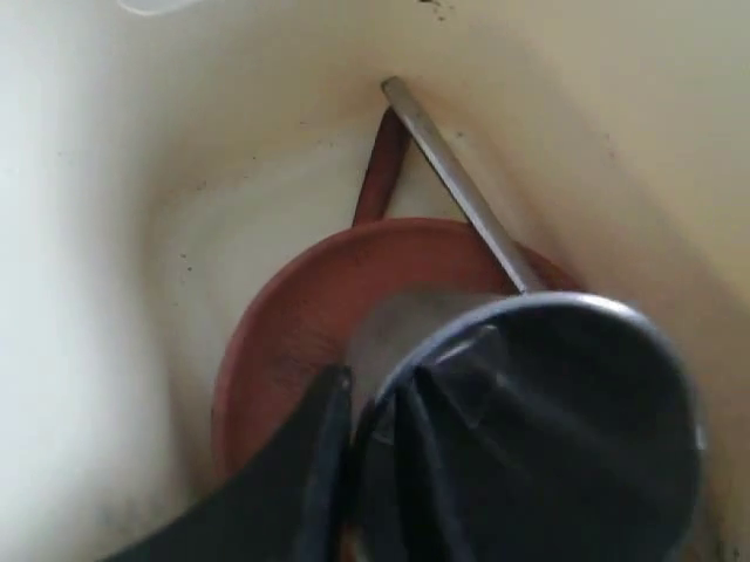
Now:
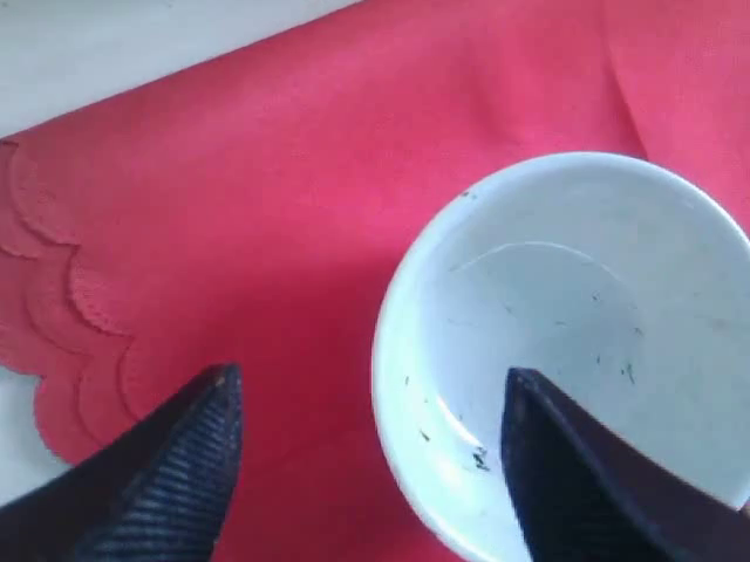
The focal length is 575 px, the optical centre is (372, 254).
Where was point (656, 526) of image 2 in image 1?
on the gripper
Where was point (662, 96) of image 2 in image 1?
out of view
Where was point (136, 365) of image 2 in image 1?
out of view
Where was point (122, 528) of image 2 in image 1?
on the gripper
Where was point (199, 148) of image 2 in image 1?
out of view
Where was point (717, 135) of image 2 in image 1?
out of view
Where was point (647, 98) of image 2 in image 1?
out of view
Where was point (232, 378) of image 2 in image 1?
on the gripper
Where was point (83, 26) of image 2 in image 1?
out of view
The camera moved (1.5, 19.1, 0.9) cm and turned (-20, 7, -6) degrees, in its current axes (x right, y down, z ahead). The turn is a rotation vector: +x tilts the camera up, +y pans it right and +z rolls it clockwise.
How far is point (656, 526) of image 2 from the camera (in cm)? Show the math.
Match in image 1: it moves with the camera, so can't triangulate
Depth ≈ 6.6 cm
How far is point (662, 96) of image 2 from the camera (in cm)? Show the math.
Match in image 1: out of view, so can't triangulate
Depth ≈ 23.3 cm
